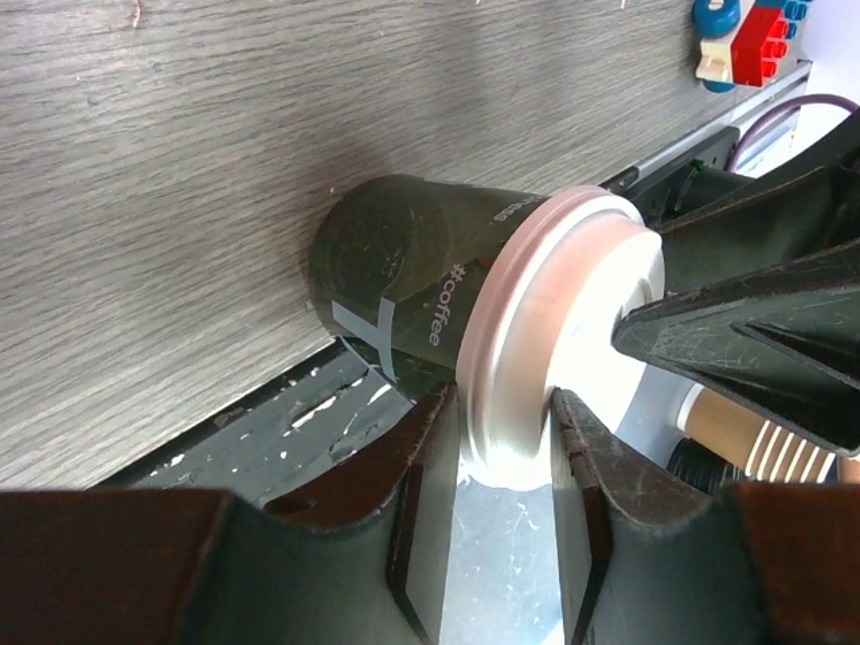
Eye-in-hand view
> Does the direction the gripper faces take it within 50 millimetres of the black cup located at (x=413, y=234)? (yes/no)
Yes
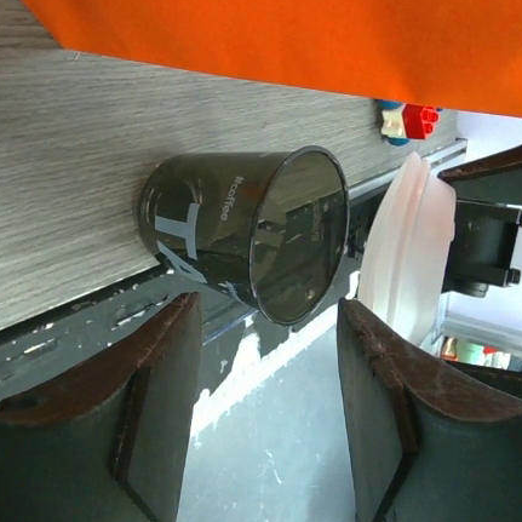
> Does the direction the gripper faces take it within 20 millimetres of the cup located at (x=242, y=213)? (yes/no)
No
